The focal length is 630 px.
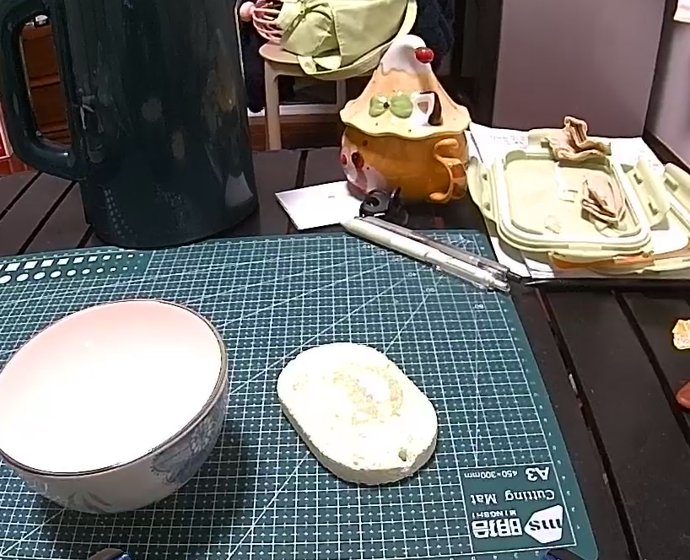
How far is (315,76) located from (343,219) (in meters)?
0.817

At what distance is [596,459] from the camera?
11.62 inches

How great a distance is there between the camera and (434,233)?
48.1 centimetres

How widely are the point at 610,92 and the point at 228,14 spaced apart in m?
1.588

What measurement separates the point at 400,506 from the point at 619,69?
5.793 ft

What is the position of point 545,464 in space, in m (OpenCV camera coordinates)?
(0.100, 0.089, 0.291)

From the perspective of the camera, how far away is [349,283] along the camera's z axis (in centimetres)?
42.7

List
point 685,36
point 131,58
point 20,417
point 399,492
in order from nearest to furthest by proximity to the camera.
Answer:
point 20,417
point 399,492
point 131,58
point 685,36

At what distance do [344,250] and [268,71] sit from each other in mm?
914

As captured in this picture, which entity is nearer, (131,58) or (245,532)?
(245,532)

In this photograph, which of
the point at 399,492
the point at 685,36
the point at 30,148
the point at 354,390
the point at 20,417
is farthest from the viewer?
the point at 685,36

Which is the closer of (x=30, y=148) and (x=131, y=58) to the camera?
(x=131, y=58)

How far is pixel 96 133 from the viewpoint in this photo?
44.0 cm

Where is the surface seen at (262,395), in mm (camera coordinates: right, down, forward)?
(-45, 62, 337)

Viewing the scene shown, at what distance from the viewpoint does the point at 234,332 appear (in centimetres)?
38.5

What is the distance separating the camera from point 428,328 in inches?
15.12

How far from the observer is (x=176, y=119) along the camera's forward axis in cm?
44.1

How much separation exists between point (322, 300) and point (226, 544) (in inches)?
7.42

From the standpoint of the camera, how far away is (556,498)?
273 mm

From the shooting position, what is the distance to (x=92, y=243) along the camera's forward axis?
496mm

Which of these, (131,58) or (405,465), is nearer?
(405,465)

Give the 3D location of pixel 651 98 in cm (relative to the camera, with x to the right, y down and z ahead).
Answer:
(95.5, -61.8, 177.6)

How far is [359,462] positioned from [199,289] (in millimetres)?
198
